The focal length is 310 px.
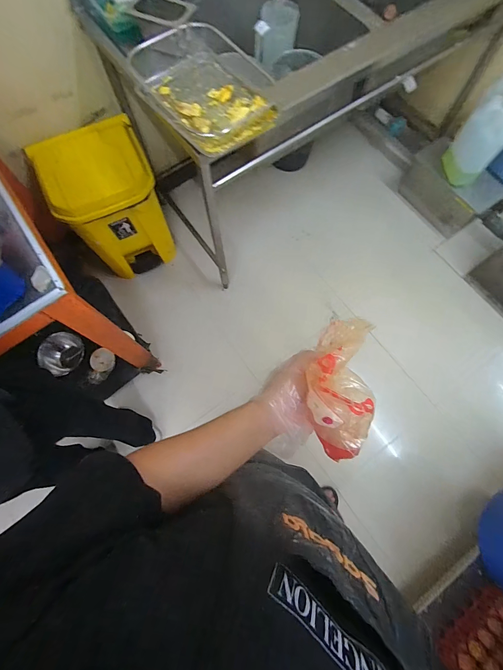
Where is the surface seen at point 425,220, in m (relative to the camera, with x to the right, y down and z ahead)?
(0.987, -0.647, 1.772)

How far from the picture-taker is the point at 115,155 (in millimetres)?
1120

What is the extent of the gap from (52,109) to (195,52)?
2.264 ft

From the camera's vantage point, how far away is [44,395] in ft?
4.31

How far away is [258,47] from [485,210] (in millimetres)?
1386

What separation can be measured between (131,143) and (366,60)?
84.2cm

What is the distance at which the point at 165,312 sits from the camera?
1.65 m

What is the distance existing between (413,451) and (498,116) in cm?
153.3

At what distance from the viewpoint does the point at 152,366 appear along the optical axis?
1469 mm

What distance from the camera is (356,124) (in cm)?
174.5

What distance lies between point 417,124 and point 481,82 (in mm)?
313

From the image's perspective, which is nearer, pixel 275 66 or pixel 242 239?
pixel 275 66

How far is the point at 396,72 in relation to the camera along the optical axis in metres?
1.12

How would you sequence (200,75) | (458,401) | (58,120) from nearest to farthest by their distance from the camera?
1. (200,75)
2. (58,120)
3. (458,401)

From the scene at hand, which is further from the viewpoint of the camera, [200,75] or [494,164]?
[494,164]

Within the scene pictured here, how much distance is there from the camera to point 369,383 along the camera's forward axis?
5.257 feet

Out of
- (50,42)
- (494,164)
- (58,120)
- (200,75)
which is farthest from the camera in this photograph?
(494,164)

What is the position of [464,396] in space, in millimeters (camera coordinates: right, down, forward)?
(1141, 329, 1673)

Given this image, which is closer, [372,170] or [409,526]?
[409,526]

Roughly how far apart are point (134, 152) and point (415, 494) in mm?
1927

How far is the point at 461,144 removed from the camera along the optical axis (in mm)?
1482

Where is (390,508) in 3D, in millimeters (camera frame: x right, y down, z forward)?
(678, 849, 1527)

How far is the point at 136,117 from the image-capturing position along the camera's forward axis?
1404 mm
